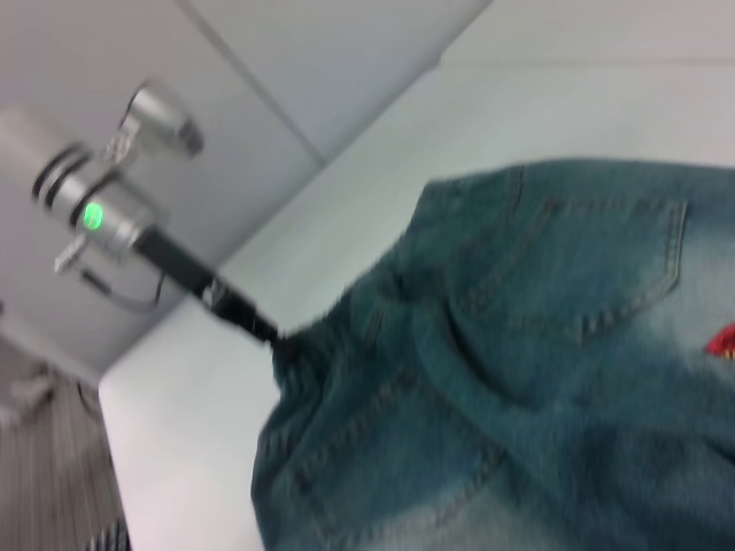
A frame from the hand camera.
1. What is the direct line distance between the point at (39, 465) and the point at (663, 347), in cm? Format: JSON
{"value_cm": 279.3}
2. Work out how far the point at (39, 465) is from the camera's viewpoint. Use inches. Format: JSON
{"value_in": 105.4}
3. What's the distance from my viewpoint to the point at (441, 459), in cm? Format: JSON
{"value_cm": 41.7}
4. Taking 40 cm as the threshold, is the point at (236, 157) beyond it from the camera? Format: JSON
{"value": true}
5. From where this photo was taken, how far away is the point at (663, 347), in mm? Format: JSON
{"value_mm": 379}
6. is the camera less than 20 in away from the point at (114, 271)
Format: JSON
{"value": false}
